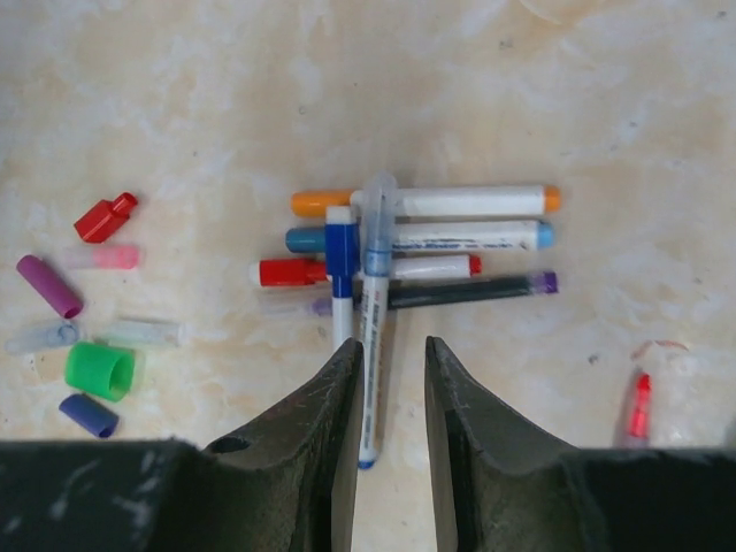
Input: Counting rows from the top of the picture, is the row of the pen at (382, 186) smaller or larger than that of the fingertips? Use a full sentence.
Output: The row number is smaller for the pen at (382, 186).
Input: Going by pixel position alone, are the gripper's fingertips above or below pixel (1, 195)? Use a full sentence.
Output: The gripper's fingertips appear below pixel (1, 195) in the picture.
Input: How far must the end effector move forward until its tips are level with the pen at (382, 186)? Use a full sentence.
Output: Depth-wise, along the approach, the pen at (382, 186) lies in front of the fingers by 9.5 cm.
